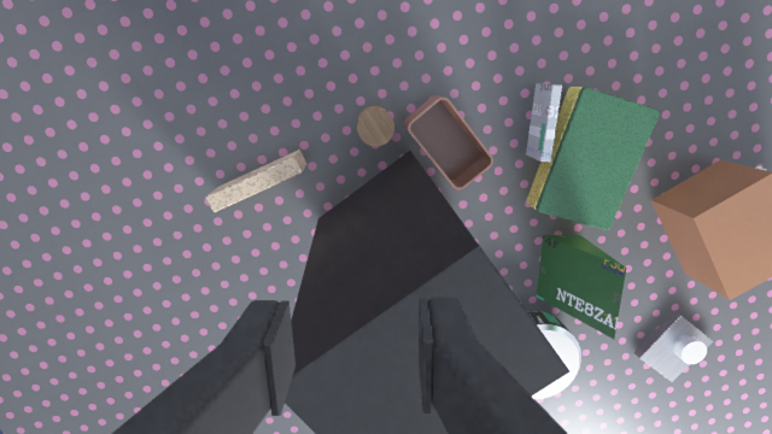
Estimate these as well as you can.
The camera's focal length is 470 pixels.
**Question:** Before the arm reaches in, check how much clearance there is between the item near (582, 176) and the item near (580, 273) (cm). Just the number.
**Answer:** 1.6

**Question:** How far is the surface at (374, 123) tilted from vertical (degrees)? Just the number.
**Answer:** 90

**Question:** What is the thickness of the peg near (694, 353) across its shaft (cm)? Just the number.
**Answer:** 2.6

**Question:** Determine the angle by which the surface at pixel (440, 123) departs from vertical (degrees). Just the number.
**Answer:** 90

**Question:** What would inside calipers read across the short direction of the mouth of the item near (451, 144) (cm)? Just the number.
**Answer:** 3.8

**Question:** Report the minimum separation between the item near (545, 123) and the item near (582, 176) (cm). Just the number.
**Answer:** 0.7

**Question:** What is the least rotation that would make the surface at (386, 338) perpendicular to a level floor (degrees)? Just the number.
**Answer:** 90

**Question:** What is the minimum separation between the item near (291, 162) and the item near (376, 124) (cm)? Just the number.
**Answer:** 5.5

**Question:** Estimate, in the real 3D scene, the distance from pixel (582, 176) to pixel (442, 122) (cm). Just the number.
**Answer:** 13.2

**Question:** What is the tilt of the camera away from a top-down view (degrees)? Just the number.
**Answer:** 17

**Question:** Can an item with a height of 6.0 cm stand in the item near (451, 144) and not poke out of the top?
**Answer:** no

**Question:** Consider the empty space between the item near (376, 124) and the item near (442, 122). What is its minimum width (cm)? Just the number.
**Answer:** 1.1

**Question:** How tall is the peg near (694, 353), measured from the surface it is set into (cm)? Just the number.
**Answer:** 1.4

